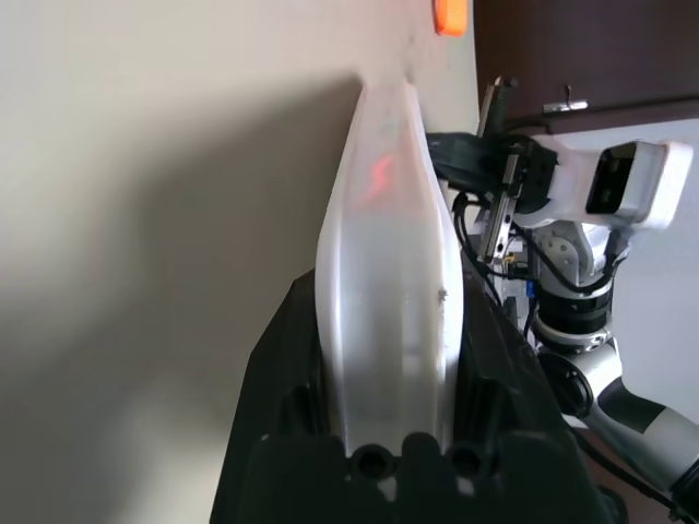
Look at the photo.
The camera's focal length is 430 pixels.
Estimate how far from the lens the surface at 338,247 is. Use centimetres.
9.0
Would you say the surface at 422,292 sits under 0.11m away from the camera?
yes
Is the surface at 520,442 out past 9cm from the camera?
no
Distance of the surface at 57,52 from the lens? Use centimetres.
8.5
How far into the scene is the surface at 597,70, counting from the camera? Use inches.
69.4
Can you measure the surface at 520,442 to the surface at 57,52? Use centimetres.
11.0
